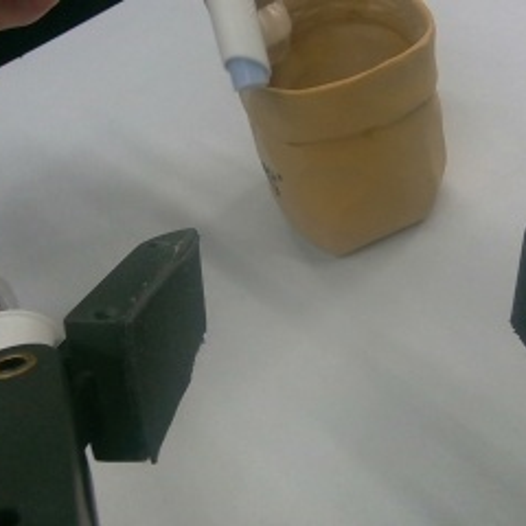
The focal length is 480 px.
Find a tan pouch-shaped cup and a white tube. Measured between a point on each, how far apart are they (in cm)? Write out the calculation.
Tan pouch-shaped cup: at (345, 115), depth ~ 14.2 cm
White tube: at (239, 44), depth ~ 12.5 cm
Difference across the image ~ 3.1 cm
Depth difference = 14.2 - 12.5 = 1.7 cm
Straight-line distance = sqrt(difference across the image**2 + depth difference**2) = sqrt(3.1**2 + 1.7**2) = 3.5 cm
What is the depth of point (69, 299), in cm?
21.1
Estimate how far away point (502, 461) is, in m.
0.135
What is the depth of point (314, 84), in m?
0.203
